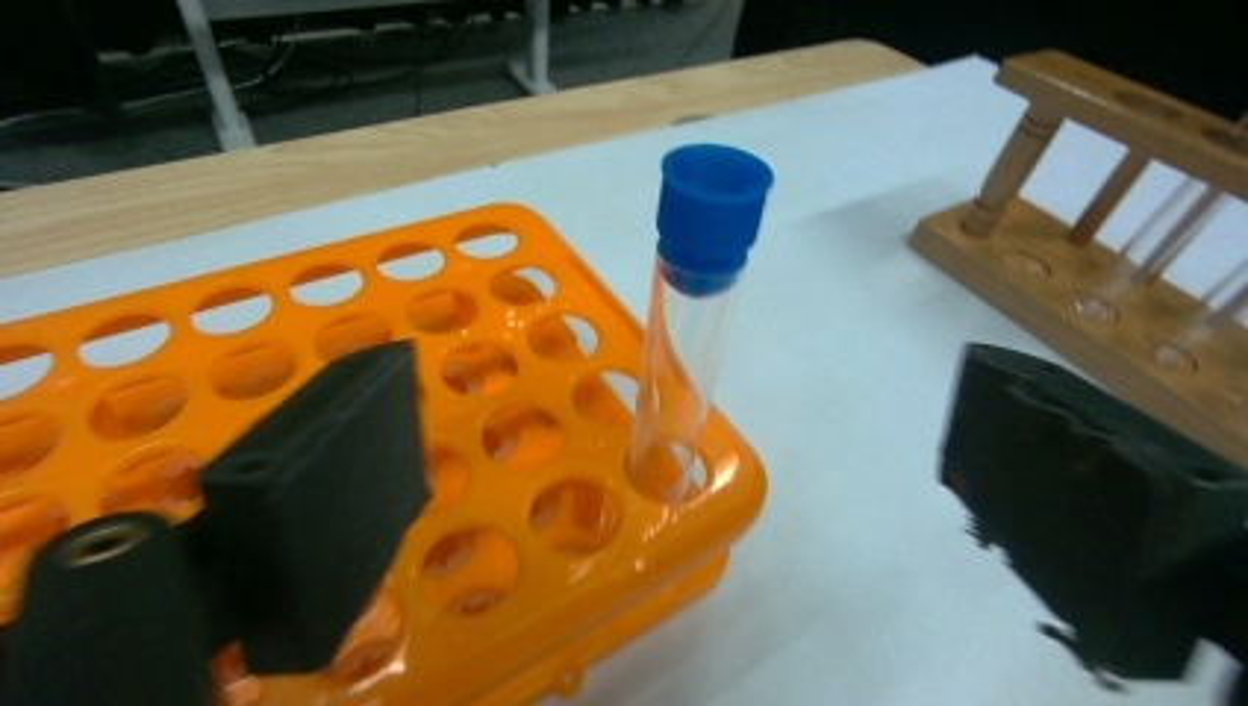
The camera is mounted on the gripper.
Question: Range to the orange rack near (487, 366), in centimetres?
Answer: 15.4 centimetres

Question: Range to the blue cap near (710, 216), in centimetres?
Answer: 9.0 centimetres

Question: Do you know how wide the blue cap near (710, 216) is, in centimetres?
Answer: 1.4 centimetres

